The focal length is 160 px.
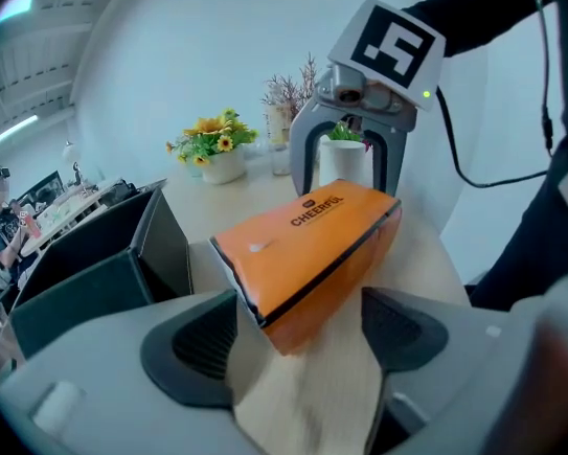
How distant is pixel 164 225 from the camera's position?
14.9 cm

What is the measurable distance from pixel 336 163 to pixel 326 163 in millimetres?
20

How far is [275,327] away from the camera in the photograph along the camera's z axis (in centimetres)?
7.2

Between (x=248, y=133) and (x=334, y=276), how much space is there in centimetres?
41.9

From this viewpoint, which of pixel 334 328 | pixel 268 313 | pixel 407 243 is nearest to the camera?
pixel 268 313

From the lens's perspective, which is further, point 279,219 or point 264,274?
point 279,219

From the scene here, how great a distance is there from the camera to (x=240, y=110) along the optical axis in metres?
0.766

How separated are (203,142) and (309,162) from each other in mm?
302

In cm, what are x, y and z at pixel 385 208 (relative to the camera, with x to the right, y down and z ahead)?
(8.2, -1.5, 11.2)

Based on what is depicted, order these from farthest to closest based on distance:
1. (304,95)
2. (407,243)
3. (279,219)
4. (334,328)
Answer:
(304,95), (407,243), (334,328), (279,219)

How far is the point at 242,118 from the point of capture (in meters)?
0.796

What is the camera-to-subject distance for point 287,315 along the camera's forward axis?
2.89 inches

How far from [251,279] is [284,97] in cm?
39.3

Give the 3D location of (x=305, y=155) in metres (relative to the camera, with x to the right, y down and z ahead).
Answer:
(0.021, -0.073, 0.149)

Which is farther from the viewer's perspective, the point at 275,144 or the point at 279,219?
the point at 275,144

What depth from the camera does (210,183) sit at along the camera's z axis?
407mm

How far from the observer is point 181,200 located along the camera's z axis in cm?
35.3

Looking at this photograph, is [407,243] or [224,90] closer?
[407,243]

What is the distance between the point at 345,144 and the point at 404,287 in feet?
0.855

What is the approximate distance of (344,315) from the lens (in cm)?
12.6

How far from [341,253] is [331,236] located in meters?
0.012

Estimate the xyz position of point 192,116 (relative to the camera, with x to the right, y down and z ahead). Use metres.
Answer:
(-0.629, -0.724, 0.849)

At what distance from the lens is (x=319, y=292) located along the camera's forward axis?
82 millimetres
